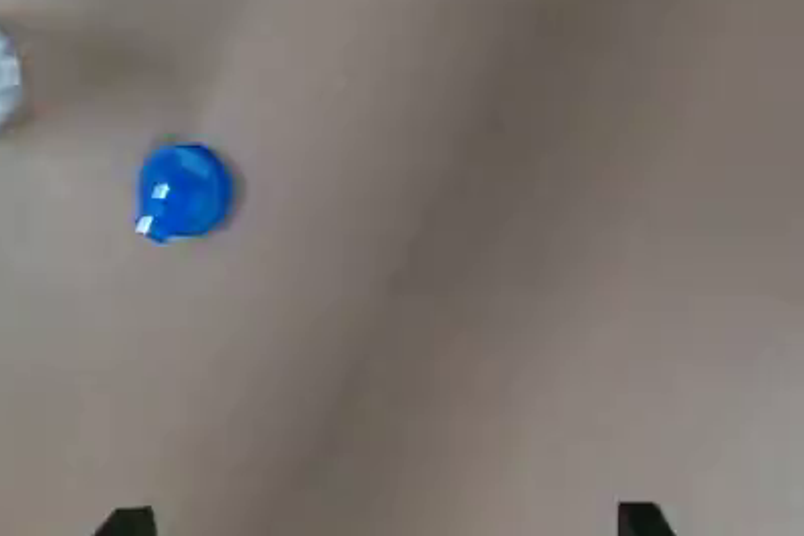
- Relative to the gripper, how far over to the left or right is the cap? Reply in plain English.
- Measured left/right from the fingertips, the cap sits 0.160 metres left.
- What forward distance along the approach axis separates the fingertips from the cap? Reply in plain English.
- In the pointing direction, the distance still to close between the jaws and the cap is 0.361 metres.
- in gripper frame, up/down to the cap? Reply in plain English.
- In the wrist camera image, the vertical offset of the cap from the gripper's pointing line is 0.041 metres up.
